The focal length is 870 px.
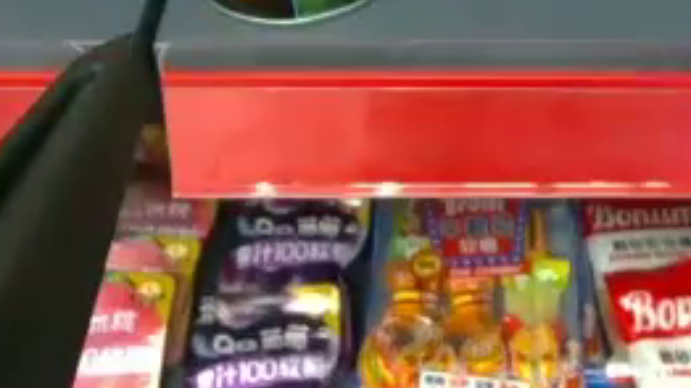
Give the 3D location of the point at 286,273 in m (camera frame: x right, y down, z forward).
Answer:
(-0.045, 0.061, 0.692)

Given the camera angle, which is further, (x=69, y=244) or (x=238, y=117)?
(x=238, y=117)

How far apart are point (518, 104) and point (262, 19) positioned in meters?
0.08

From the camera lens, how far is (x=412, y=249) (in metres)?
0.68

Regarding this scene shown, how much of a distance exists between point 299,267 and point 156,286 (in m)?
0.11

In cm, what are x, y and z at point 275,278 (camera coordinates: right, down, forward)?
(-5.3, 6.4, 69.0)

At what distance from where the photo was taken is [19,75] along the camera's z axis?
0.902ft

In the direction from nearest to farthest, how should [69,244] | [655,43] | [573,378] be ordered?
[69,244] → [655,43] → [573,378]

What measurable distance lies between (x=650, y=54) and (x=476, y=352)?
1.326 ft

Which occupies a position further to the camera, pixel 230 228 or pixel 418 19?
pixel 230 228

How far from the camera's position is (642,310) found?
634mm

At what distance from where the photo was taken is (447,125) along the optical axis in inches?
10.41

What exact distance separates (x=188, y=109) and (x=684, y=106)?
152 millimetres

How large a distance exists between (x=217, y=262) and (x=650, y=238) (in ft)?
1.12

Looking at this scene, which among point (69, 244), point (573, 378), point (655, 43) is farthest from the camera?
point (573, 378)

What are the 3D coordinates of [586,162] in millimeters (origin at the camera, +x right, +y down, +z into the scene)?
(76, -10, 266)

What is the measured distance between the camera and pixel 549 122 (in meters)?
0.26

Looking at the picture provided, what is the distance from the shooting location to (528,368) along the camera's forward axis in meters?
0.62

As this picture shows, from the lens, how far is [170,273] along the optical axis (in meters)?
0.69

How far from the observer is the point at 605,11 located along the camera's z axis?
0.27 m

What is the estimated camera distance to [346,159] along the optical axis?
273mm

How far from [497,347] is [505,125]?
39.6cm
